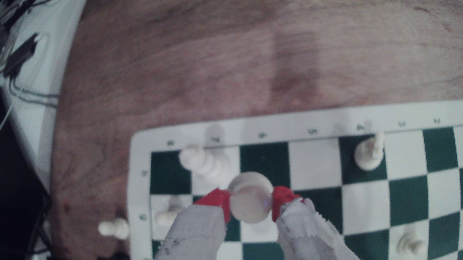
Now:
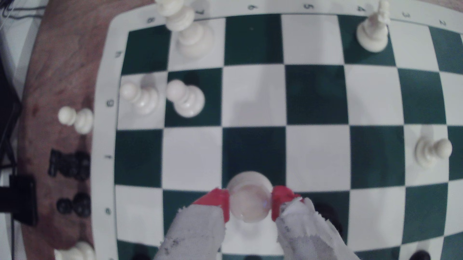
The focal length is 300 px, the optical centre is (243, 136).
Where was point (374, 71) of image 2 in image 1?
[367, 188]
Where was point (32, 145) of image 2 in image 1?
[68, 238]
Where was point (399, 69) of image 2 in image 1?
[390, 181]
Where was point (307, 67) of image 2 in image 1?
[310, 191]
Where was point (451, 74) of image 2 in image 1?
[438, 172]
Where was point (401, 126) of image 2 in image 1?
[387, 229]
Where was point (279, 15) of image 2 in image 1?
[287, 143]
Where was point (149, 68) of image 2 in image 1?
[175, 190]
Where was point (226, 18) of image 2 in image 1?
[240, 147]
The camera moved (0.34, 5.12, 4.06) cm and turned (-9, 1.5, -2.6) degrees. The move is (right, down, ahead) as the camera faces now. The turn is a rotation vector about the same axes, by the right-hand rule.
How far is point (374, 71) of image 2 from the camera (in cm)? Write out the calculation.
Same point in image 1: (367, 188)
Lens distortion: too large to triangulate
Depth ≈ 16.7 cm
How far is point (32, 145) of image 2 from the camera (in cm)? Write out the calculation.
Same point in image 1: (68, 238)
Lens distortion: too large to triangulate
Depth ≈ 20.2 cm
